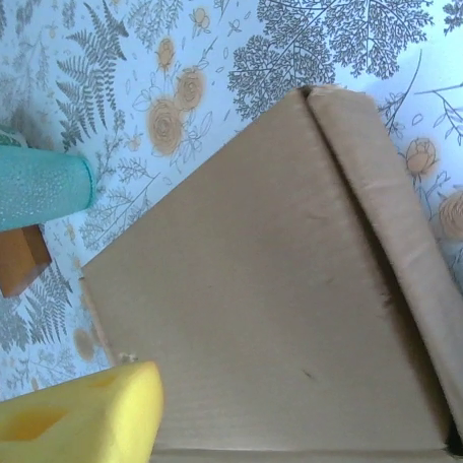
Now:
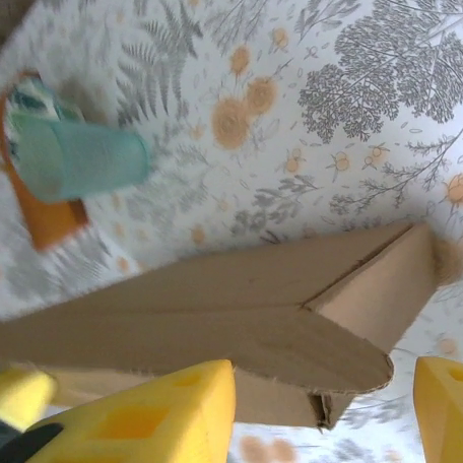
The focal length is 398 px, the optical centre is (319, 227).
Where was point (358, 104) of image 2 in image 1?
[291, 75]
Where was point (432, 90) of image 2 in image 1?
[369, 41]
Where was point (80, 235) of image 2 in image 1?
[43, 272]
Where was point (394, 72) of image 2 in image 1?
[324, 29]
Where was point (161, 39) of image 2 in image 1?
[91, 46]
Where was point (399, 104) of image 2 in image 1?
[335, 65]
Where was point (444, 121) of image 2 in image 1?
[389, 76]
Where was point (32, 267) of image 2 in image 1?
[8, 313]
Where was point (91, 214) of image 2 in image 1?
[50, 249]
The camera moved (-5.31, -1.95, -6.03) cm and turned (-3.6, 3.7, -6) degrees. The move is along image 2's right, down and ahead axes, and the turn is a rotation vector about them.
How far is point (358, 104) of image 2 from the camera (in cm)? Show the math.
Same point in image 1: (291, 75)
Lens distortion: small
Corrected for the turn = (291, 75) rotated by (3.6, -3.7, 6) degrees = (282, 41)
Disparity in x = 282 − 358 = -76 px
Pixels from centre = 282 − 319 = -37 px
Depth = (focal length × move right − pixels from centre × move ahead) ÷ disparity = (398 × (-5.31) − (-37) × (-6.03)) ÷ (-76) = (-2113.38 − 223.11) ÷ (-76) = -2336.49 ÷ (-76) = 30.7 cm
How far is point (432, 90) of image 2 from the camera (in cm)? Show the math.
Same point in image 1: (369, 41)
Lens distortion: small
Corrected for the turn = (369, 41) rotated by (3.6, -3.7, 6) degrees = (365, 16)
Disparity in y = 16 − 90 = -74 px
Pixels from centre = 16 − 227 = -211 px
Depth = (focal length × move down − pixels from centre × move ahead) ÷ disparity = (398 × (-1.95) − (-211) × (-6.03)) ÷ (-74) = (-776.1 − 1272.33) ÷ (-74) = -2048.43 ÷ (-74) = 27.7 cm
